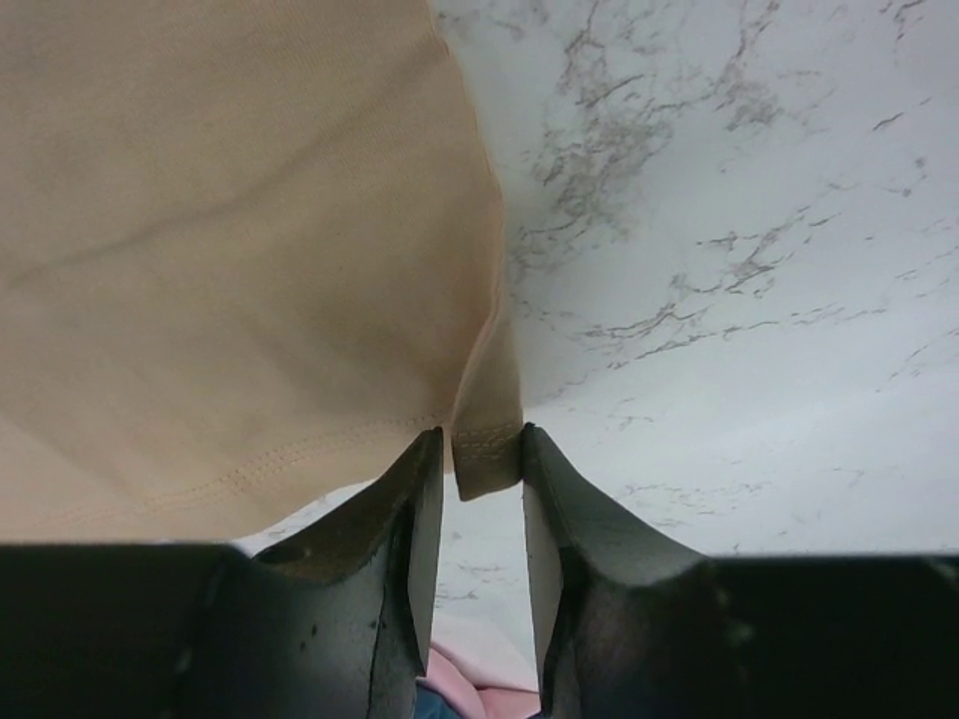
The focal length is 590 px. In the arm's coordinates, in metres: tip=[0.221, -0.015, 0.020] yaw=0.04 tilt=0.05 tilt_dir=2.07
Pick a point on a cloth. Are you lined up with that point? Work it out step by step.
Cloth: pixel (250, 202)
Going straight down, the gripper lands at: (481, 423)
Gap right in the picture ≈ -0.045 m
Gap up in the picture ≈ 0.060 m
Picture right, in the arm's axes = (cos(yaw), sin(yaw)) = (cos(0.04), sin(0.04)) = (0.999, 0.040)
Picture up, in the arm's axes = (-sin(yaw), cos(yaw)) = (-0.040, 0.999)
Move = gap right * picture right + gap up * picture up = -0.045 * (0.999, 0.040) + 0.060 * (-0.040, 0.999) = (-0.047, 0.058) m
New position = tip + move = (0.221, -0.015) + (-0.047, 0.058) = (0.174, 0.043) m
Length of the move = sqrt((-0.047)^2 + 0.058^2) = 0.075 m
Lined up (within 0.02 m)? 0.075 >= 0.02, so no
